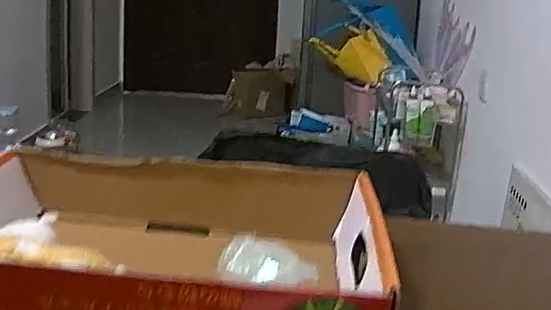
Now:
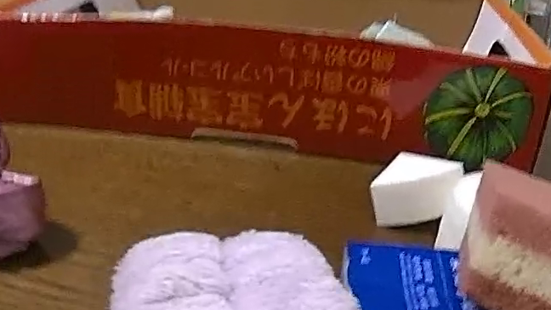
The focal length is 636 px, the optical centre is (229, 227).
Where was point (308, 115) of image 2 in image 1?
out of view
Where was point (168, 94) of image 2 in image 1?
out of view
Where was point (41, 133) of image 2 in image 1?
out of view
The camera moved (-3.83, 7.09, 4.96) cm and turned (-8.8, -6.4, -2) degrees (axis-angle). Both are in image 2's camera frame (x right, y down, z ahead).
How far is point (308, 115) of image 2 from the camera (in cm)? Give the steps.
In image 1: out of view, so can't triangulate
Estimated depth ≈ 33.6 cm
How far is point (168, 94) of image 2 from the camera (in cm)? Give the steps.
In image 1: out of view, so can't triangulate
Estimated depth ≈ 34.6 cm
